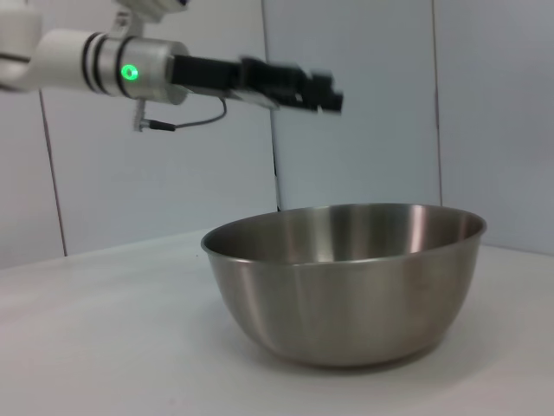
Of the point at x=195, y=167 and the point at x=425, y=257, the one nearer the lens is the point at x=425, y=257.
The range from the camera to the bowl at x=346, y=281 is 12.8 inches.
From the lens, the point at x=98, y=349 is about 17.4 inches away.
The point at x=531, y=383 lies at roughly 13.1 inches from the camera.
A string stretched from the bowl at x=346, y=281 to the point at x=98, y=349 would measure 9.4 inches.
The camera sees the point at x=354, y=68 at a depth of 31.4 inches.
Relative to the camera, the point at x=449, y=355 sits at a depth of 15.0 inches.
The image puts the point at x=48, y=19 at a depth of 30.2 inches.
